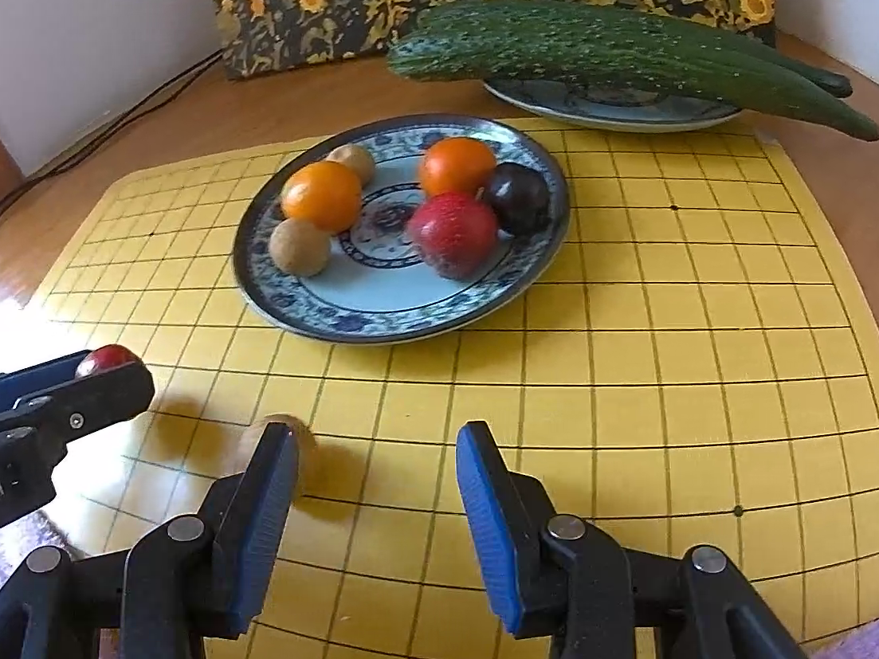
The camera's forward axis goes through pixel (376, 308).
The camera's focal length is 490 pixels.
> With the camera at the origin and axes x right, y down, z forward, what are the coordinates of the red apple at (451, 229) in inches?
(0.9, -1.1, 6.6)
